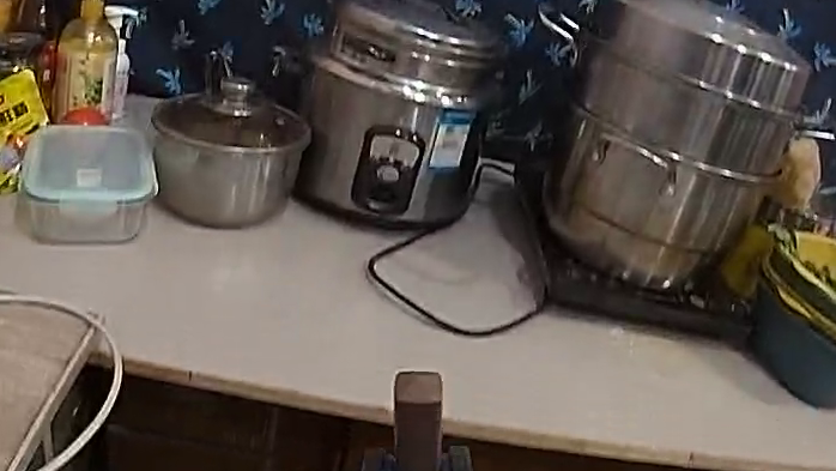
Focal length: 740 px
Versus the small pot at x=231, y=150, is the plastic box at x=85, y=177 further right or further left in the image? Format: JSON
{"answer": "left"}
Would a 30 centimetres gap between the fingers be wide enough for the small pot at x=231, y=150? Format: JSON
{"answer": true}
